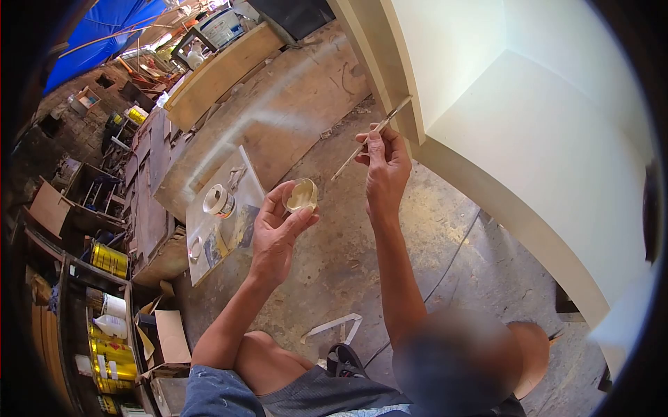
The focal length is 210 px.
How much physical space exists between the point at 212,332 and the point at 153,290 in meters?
1.682

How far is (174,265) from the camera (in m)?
1.059

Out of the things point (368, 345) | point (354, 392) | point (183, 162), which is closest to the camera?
point (354, 392)

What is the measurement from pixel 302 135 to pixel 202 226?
2.194 ft

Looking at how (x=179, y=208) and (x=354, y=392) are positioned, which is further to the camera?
(x=179, y=208)

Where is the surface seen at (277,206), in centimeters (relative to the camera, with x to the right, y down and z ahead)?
(-8.9, -0.9, 32.9)

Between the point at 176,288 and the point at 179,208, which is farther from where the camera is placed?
the point at 176,288

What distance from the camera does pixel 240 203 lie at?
2.026 feet

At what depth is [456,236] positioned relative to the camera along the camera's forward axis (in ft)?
1.986

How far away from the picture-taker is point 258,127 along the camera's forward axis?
37.43 inches

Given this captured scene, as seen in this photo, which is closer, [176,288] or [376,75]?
[376,75]

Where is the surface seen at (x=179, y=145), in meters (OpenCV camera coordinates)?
(-1.107, -0.476, 1.176)

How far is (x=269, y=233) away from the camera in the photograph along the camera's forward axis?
0.285 m

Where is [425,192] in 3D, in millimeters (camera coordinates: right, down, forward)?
(328, -72, 718)

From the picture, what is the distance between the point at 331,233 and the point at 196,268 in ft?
1.701

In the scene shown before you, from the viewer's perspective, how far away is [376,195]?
0.932 feet

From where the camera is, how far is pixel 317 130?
3.480ft

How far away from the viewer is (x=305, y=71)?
94.8 centimetres

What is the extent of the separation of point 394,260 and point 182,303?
4.798 feet

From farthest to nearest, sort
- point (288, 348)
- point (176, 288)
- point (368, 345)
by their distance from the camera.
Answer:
point (176, 288), point (288, 348), point (368, 345)

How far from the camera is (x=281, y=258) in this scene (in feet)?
0.950

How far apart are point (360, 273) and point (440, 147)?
1.632ft

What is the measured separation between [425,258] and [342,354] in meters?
0.406
